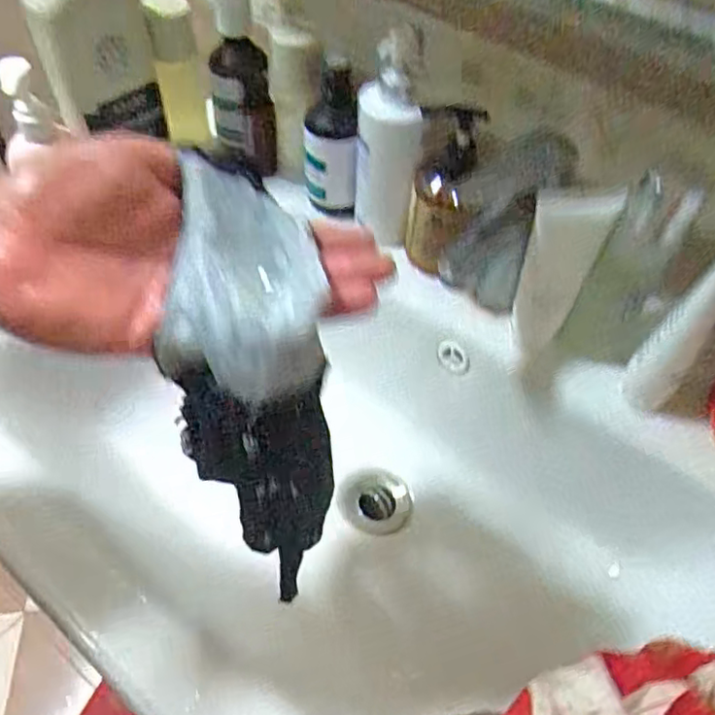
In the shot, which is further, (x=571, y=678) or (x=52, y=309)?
(x=571, y=678)

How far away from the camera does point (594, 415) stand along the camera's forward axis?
0.516m

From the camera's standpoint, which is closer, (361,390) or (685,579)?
(685,579)

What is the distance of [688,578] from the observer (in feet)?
1.570

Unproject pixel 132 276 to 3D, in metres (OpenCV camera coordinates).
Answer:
(-0.092, -0.033, 0.261)

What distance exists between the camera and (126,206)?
26.7 cm

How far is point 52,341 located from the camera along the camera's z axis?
0.256m

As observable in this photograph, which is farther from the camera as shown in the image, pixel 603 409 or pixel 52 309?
pixel 603 409

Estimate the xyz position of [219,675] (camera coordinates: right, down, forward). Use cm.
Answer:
(-8.2, 18.8, 37.6)

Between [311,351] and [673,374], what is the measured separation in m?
0.338

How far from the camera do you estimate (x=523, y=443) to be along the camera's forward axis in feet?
1.825

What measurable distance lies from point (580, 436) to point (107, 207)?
1.344 ft

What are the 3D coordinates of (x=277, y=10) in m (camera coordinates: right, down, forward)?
(-0.079, -0.341, 0.626)

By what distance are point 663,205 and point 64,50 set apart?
478 mm

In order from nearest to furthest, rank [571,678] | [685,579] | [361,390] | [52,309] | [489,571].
[52,309], [571,678], [685,579], [489,571], [361,390]

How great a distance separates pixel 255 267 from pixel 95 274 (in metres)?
0.064

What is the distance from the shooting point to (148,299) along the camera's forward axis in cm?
25.6

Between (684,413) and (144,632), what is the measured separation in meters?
0.403

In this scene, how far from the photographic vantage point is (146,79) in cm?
56.1

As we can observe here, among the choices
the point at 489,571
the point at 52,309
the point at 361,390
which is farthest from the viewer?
the point at 361,390

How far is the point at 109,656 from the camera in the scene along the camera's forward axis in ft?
1.170

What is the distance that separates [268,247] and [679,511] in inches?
15.36

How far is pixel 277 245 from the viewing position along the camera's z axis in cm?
28.0
